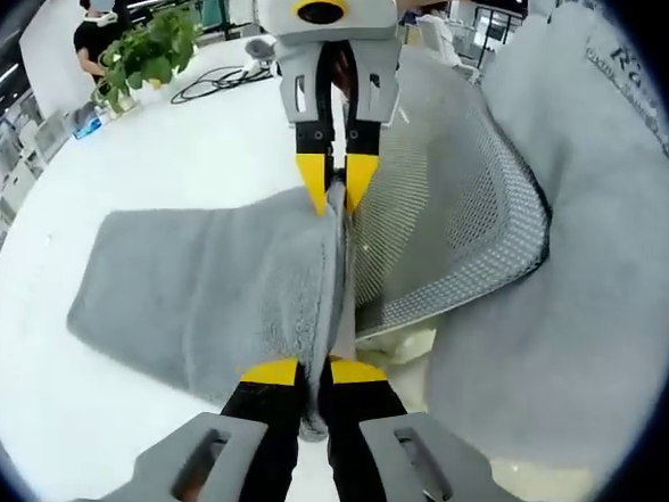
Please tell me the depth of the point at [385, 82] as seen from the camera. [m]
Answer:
0.125 meters, roughly.
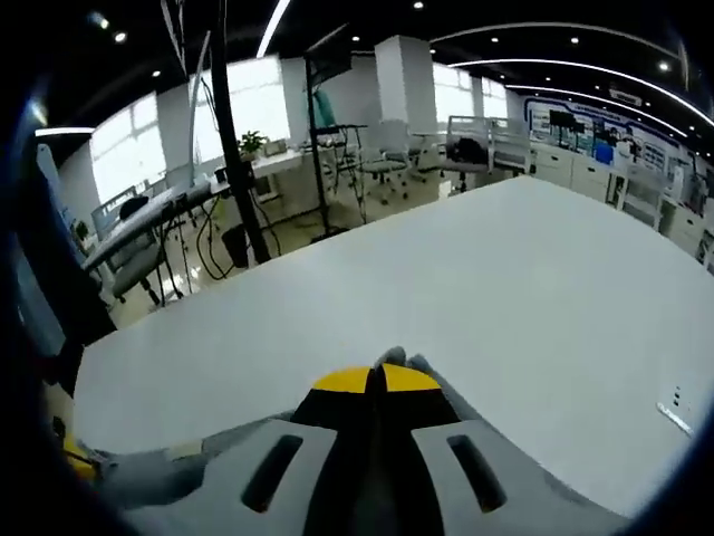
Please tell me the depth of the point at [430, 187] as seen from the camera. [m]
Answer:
3.105 meters, roughly.
